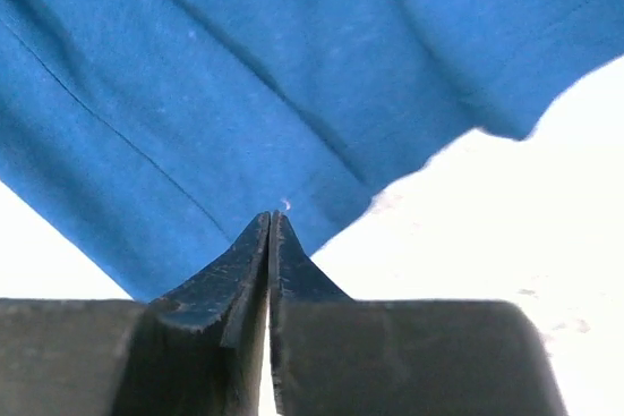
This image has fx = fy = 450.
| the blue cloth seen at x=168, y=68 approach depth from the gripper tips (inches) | 2 |
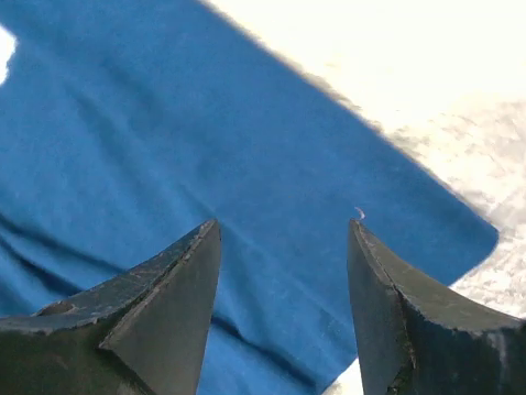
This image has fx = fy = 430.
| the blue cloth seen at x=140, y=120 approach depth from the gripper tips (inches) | 4 |
